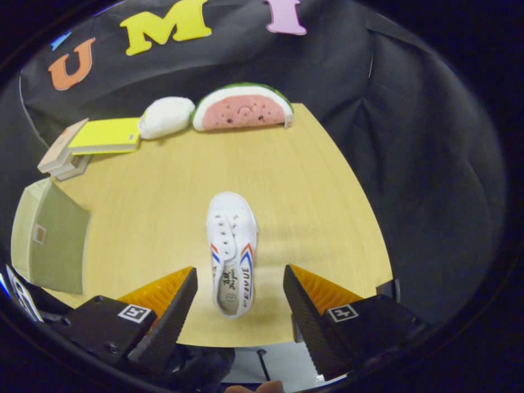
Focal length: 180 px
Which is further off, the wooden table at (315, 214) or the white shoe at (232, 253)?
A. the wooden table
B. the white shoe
A.
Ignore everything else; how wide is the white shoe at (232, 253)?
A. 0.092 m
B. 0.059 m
B.
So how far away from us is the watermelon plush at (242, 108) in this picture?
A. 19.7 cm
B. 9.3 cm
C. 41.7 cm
C.
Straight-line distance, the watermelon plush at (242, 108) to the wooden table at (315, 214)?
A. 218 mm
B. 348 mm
B.
